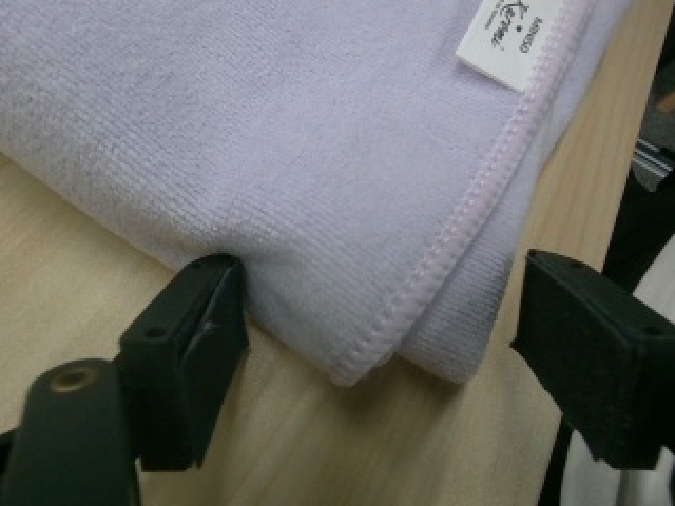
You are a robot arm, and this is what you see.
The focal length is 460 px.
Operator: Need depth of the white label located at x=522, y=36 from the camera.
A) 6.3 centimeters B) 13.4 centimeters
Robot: B
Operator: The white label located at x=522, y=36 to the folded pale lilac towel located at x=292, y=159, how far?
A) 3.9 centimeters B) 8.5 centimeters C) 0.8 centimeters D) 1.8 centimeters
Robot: B
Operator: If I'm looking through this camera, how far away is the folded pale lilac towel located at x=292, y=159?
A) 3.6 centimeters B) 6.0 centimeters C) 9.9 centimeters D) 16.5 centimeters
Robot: C
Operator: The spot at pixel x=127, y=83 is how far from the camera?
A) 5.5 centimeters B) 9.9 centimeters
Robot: B
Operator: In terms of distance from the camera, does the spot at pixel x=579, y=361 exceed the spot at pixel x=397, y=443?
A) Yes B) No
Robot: B
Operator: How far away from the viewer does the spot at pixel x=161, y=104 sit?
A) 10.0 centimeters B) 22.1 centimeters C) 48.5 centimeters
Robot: A
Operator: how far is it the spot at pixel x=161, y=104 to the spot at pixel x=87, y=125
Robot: 1.6 centimeters
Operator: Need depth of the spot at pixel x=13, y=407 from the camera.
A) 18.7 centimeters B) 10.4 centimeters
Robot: B
